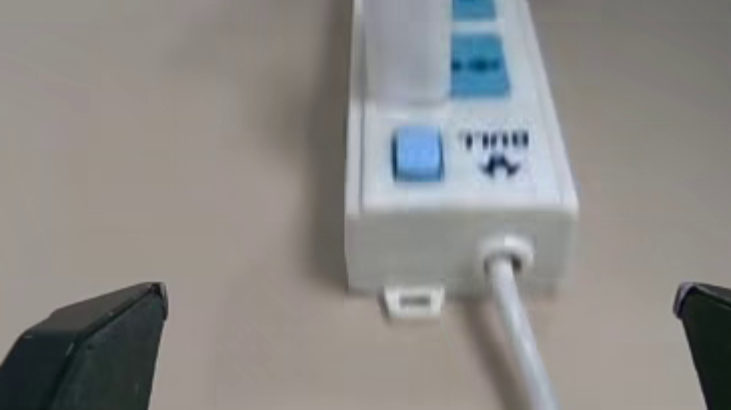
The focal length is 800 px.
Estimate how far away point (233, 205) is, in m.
0.224
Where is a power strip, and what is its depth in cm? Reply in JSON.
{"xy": [457, 181], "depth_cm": 17.4}
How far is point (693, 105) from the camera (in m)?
0.246
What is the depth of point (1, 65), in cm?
27.6
